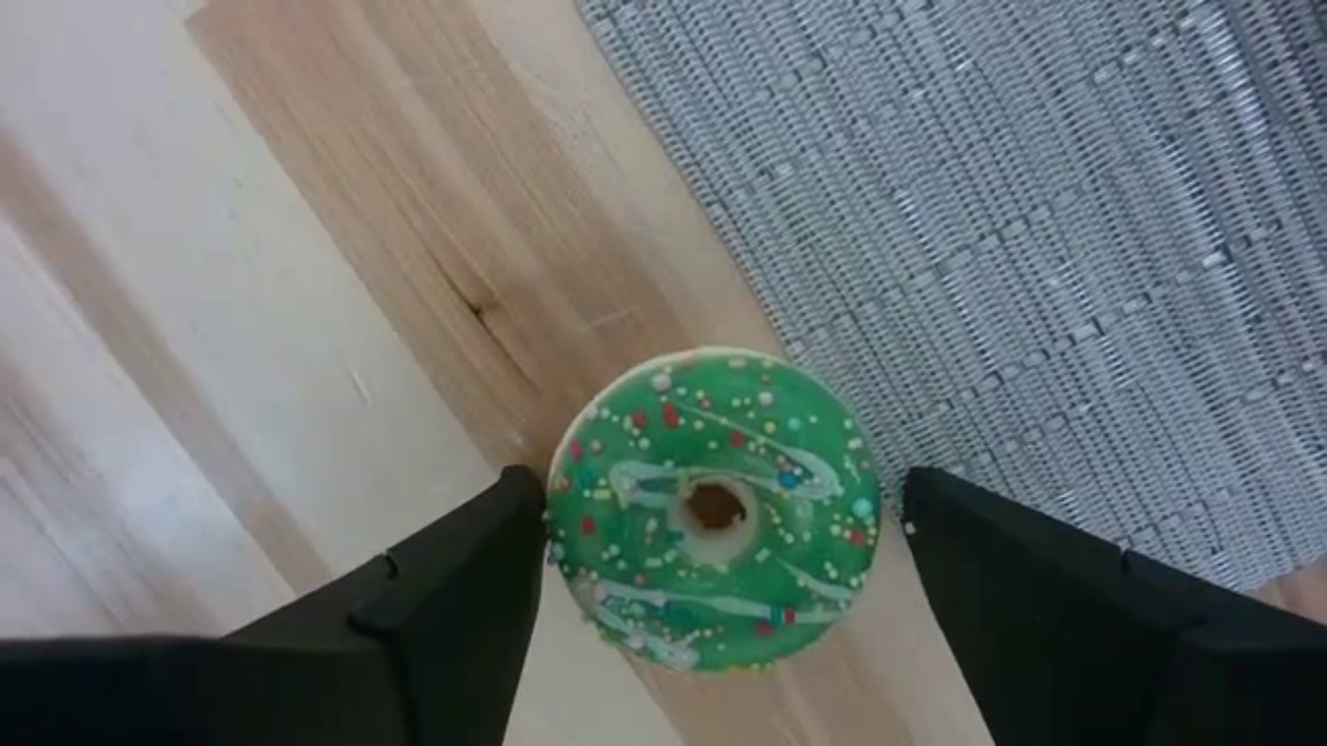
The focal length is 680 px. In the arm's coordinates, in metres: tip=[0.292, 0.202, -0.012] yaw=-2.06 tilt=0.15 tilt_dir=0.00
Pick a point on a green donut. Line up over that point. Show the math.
Green donut: pixel (716, 508)
Spot straight below the gripper: (731, 490)
Offset right in the picture: about -0.002 m
Offset up in the picture: about 0.002 m
Picture right, in the arm's axes = (cos(yaw), sin(yaw)) = (cos(-2.06), sin(-2.06)) = (-0.470, -0.883)
Picture up, in the arm's axes = (-sin(yaw), cos(yaw)) = (0.883, -0.470)
Move = offset right * picture right + offset up * picture up = -0.002 * (-0.470, -0.883) + 0.002 * (0.883, -0.470) = (0.003, 0.001) m
Target = tip + move = (0.292, 0.202) + (0.003, 0.001) = (0.295, 0.203) m
Length of the move = sqrt(0.003^2 + 0.001^2) = 0.003 m
Lined up before moving (within 0.02 m)? 0.003 < 0.02, so yes
